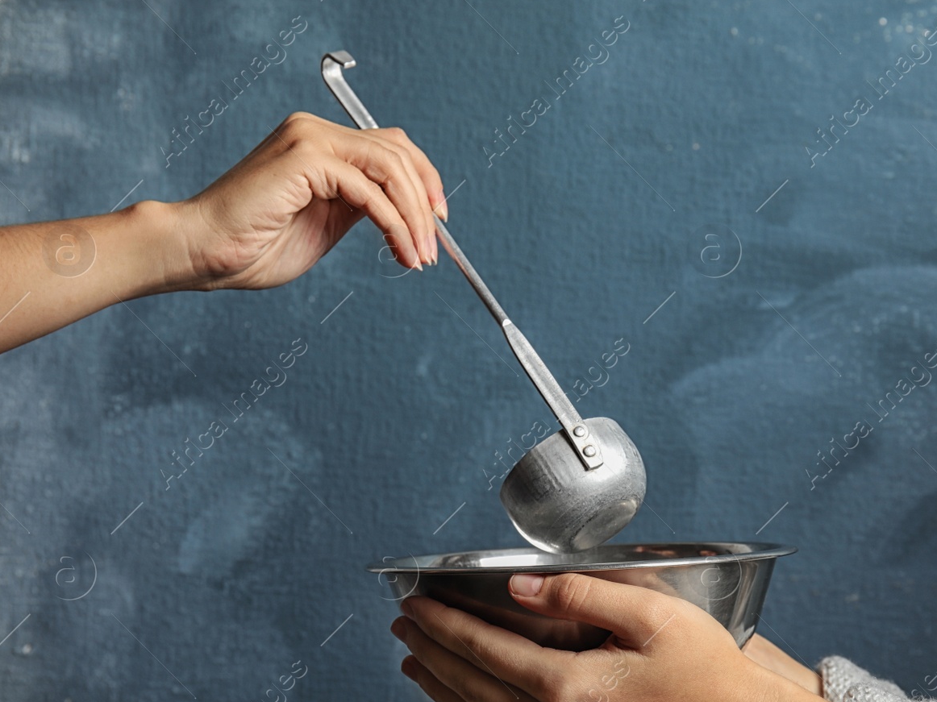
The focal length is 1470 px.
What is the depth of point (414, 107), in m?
0.976
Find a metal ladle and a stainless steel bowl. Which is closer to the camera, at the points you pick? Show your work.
Metal ladle: pixel (565, 461), depth ~ 68.2 cm
Stainless steel bowl: pixel (618, 562), depth ~ 61.6 cm
Comparison: 61.6 < 68.2
Closer to the camera: stainless steel bowl
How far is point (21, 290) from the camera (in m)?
0.659
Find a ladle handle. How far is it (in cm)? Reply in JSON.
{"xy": [480, 287], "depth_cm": 70.3}
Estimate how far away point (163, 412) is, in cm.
98.1
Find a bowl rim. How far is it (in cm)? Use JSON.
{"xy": [585, 568], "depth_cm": 59.4}
